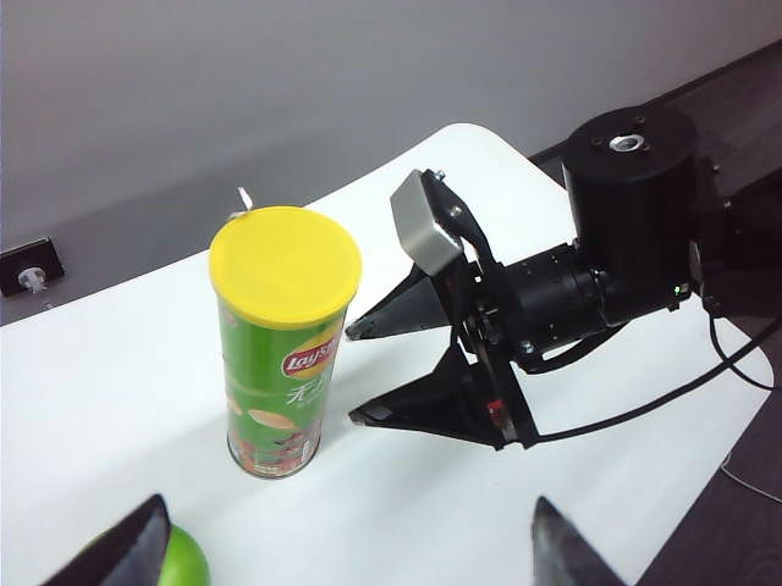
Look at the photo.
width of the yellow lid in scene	6.7 cm
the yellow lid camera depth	25.5 cm
